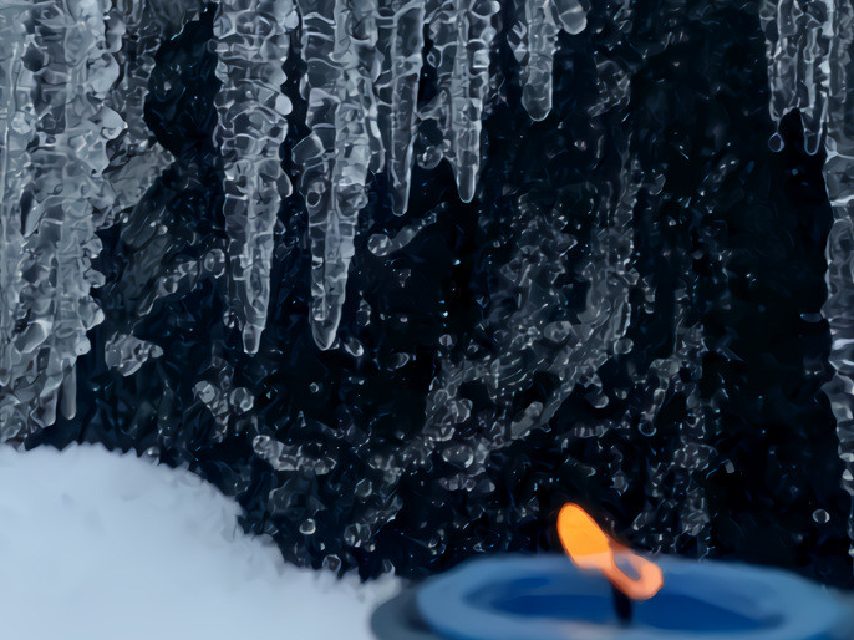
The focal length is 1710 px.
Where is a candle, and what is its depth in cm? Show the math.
Location: (657, 624)
Endpoints: (417, 603), (848, 631)
Span in the image = sqrt((848 - 417)**2 + (631 - 603)**2) = 432 px
Actual span ~ 6.1 cm
Distance from the camera = focal length * actual span / span in the image = 1710 * 6.1 / 432 = 24.1 cm
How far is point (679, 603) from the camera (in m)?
0.255
